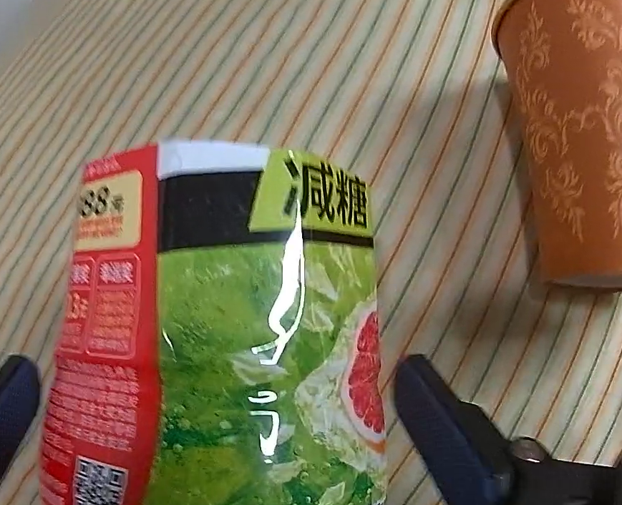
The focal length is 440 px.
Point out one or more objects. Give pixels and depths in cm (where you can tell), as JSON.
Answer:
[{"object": "orange patterned cup", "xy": [598, 144]}, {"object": "striped cloth", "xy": [226, 8], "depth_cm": 18.5}]

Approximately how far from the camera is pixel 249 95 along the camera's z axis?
16.8 centimetres

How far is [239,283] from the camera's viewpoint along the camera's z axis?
71mm

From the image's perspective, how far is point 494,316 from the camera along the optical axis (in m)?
0.13

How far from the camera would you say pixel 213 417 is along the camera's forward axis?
0.06 m

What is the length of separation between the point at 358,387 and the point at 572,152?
7.9cm

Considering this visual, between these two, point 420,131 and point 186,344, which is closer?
point 186,344

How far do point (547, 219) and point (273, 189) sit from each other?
8.0cm

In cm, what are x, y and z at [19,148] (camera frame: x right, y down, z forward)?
(-14.3, -5.2, 18.0)

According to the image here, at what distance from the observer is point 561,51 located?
3.78 inches

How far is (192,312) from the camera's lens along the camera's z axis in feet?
0.22

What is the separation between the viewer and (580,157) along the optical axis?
9.5 cm

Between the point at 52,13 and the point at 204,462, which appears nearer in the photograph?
the point at 204,462

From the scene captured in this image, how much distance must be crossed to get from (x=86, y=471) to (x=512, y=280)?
130 millimetres

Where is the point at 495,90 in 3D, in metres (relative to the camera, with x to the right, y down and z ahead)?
(0.075, -0.061, 0.153)

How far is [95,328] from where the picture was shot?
7.0cm

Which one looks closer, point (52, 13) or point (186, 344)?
point (186, 344)
